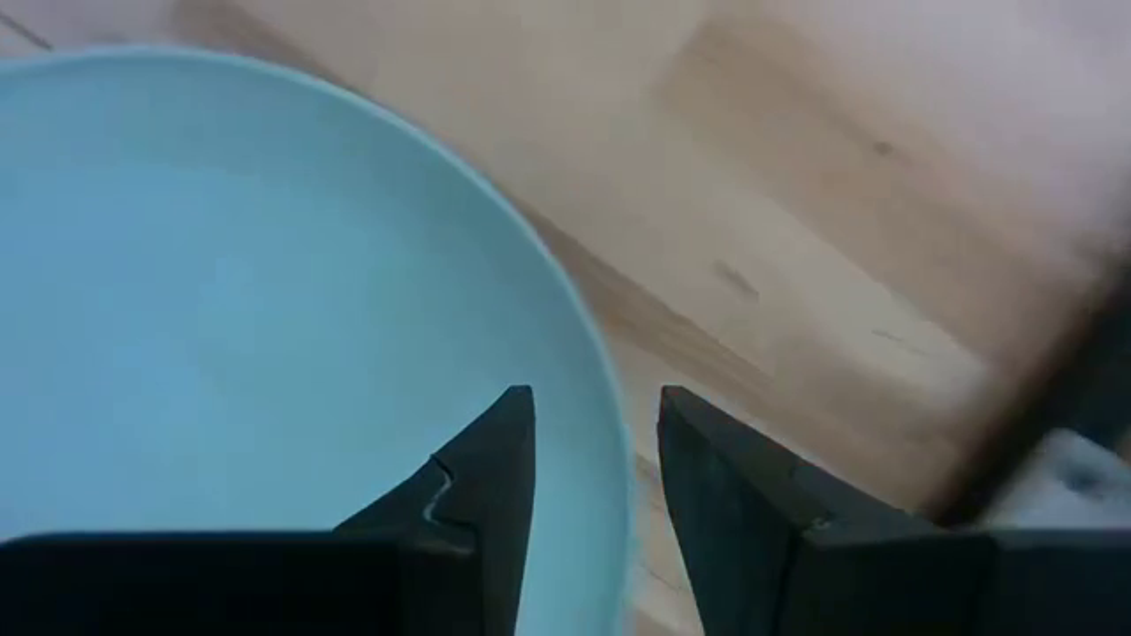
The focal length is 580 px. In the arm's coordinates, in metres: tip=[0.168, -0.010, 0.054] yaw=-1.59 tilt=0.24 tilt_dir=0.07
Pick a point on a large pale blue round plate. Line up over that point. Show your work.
Large pale blue round plate: at (285, 292)
Where the gripper would land: (604, 357)
Error right in the image ≈ -0.095 m
Error up in the image ≈ 0.017 m
Image right, in the arm's axes = (cos(yaw), sin(yaw)) = (cos(-1.59), sin(-1.59)) = (-0.019, -1.000)
Image up, in the arm's axes = (-sin(yaw), cos(yaw)) = (1.000, -0.019)
Move = error right × image right + error up × image up = -0.095 × (-0.019, -1.000) + 0.017 × (1.000, -0.019) = (0.019, 0.095) m
Goal = tip + move = (0.168, -0.010) + (0.019, 0.095) = (0.187, 0.085) m
Length of the move = √(0.019² + 0.095²) = 0.097 m
Lined up before moving (within 0.02 m)? 0.097 ≥ 0.02, so no
